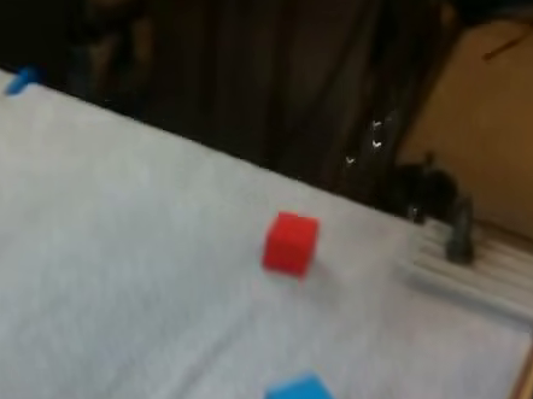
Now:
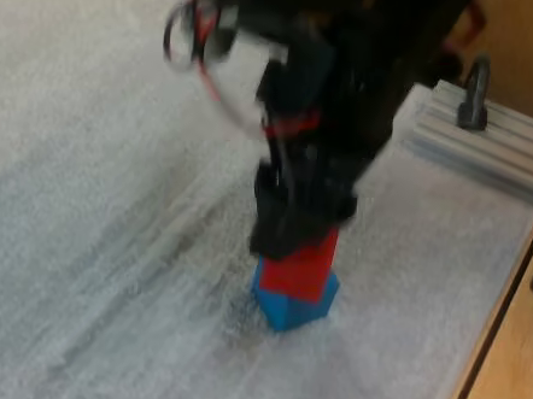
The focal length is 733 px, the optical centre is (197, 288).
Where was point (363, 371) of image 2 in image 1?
out of view
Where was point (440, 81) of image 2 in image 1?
[428, 218]
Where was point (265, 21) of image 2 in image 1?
moved
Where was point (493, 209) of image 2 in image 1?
[486, 337]
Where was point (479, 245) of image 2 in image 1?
[475, 372]
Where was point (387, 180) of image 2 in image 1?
[383, 312]
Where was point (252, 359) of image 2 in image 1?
out of view
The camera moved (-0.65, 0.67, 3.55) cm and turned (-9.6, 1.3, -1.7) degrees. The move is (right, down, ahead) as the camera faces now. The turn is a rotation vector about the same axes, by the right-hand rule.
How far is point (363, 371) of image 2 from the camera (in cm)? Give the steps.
Same point in image 1: out of view, so can't triangulate
Depth by eye ≈ 48.1 cm
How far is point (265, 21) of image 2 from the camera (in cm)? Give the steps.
Same point in image 1: it moved, so can't triangulate
Depth by eye ≈ 31.3 cm
